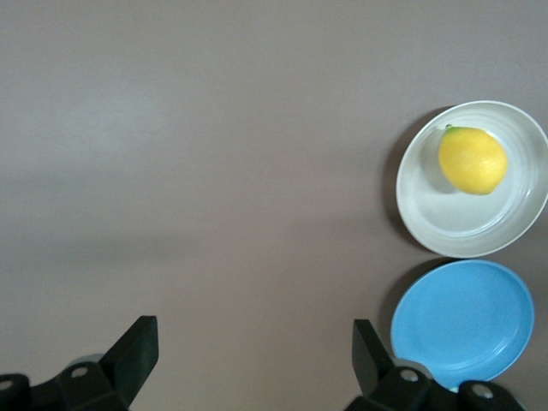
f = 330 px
- If this photo were flipped horizontally, would the yellow lemon appear on the left or right side of the gripper?
- Left.
- If this image is rotated 90 degrees counterclockwise, would the yellow lemon end up below or above the gripper?
- Above.
